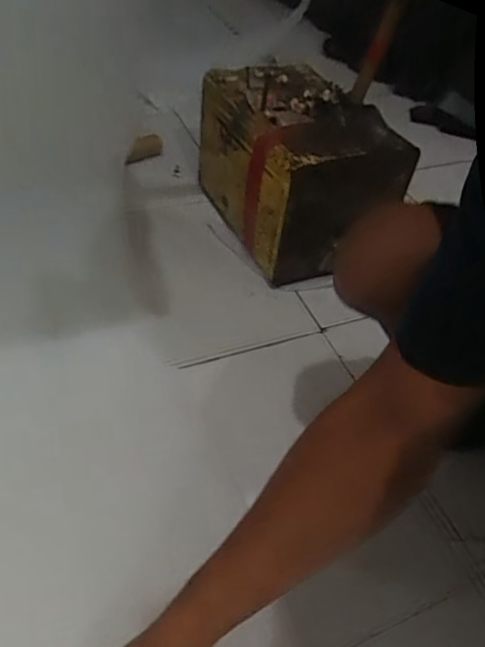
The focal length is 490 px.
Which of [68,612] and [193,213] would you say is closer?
[68,612]

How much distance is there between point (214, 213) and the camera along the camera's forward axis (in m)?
0.99

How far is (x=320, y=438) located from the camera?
36.6 cm

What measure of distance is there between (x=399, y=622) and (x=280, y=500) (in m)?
0.29

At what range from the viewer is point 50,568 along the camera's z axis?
0.73 meters

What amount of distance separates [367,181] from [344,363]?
295mm

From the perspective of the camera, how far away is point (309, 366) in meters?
0.74

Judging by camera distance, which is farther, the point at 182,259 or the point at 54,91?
the point at 182,259

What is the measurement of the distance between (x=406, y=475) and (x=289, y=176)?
0.48 metres

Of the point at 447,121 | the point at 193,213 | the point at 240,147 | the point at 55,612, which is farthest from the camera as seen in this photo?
the point at 447,121

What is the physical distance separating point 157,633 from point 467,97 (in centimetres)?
155.4

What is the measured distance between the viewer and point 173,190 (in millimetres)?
1072

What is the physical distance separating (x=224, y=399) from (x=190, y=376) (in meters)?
0.07

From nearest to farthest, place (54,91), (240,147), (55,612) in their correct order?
(54,91) < (55,612) < (240,147)

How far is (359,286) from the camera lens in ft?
1.54

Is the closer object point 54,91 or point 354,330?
point 54,91

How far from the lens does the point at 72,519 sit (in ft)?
2.45

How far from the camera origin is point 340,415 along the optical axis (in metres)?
0.37

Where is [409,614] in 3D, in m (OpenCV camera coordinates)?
(0.180, 0.314, 0.532)

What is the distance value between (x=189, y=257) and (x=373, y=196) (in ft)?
1.13

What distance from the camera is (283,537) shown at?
356mm

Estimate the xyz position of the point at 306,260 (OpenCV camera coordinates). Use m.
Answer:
(0.111, -0.109, 0.853)

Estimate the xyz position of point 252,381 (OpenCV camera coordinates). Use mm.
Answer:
(16, 91, 776)
